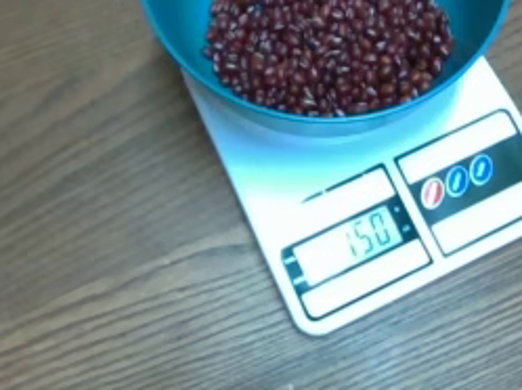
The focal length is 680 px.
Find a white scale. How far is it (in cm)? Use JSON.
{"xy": [382, 206], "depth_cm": 34.4}
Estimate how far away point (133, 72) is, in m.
0.395
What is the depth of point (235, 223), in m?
0.360
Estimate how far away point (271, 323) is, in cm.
34.1
